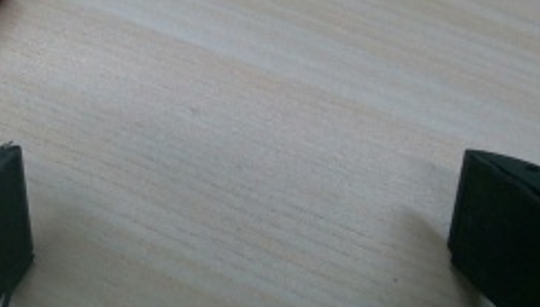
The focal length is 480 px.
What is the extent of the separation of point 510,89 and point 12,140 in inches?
4.90

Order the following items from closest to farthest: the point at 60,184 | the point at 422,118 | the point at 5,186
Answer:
the point at 5,186
the point at 60,184
the point at 422,118

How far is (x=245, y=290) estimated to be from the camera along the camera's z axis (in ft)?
0.33

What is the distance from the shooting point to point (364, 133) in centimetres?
12.0

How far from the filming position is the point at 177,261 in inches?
3.91

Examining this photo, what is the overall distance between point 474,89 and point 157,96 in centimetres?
8.1

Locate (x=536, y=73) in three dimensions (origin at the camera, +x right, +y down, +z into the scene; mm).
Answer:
(68, -21, 135)

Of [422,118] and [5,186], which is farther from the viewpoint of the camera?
[422,118]

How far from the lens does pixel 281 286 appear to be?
101mm

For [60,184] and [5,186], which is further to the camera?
[60,184]

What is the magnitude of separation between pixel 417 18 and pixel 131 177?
8.9 centimetres

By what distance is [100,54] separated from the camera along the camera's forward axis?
11.8 centimetres

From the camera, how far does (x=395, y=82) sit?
127 mm

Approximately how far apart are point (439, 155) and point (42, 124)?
0.310ft

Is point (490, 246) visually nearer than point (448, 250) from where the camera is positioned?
Yes

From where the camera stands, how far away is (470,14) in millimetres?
141

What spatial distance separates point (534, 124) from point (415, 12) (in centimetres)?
4.2

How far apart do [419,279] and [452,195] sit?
22 mm

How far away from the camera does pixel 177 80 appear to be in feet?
0.39

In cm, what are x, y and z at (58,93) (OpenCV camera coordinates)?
(-5.2, -1.5, 11.1)

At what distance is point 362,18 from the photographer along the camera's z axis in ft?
0.44

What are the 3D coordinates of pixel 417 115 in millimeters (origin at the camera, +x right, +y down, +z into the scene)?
(36, -9, 124)

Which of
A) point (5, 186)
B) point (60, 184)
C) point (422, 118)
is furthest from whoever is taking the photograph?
point (422, 118)
